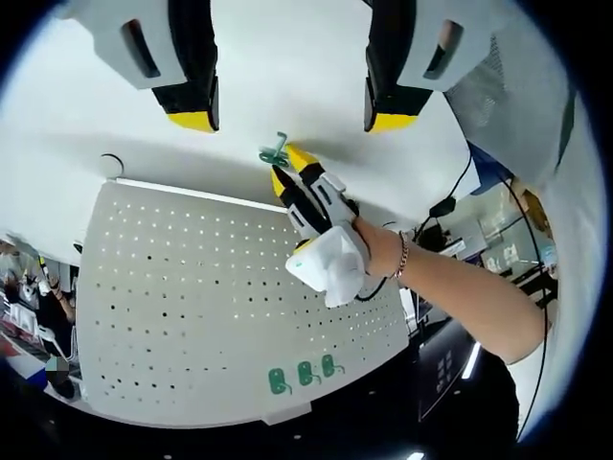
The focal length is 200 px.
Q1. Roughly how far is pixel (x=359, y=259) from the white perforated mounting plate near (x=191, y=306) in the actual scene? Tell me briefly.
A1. Around 225 mm, point to point.

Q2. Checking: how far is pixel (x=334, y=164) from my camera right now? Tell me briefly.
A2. Somewhere near 312 mm.

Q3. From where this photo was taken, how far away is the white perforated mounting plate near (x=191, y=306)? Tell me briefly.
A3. Close to 235 mm.

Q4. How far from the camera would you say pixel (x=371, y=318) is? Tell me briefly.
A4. Roughly 406 mm from the viewpoint.

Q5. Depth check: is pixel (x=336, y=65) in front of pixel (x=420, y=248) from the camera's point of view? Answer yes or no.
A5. Yes.

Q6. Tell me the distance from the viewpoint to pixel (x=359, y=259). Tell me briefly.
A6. Somewhere near 201 mm.

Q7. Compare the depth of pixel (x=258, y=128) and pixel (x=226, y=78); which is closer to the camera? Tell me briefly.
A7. Looks like pixel (x=226, y=78).

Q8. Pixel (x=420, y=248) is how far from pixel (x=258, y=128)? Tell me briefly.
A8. About 258 mm, straight-line.

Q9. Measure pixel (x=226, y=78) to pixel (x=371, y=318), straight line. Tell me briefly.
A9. Around 505 mm, point to point.

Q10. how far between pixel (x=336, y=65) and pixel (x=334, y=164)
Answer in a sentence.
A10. It comes to 167 mm.

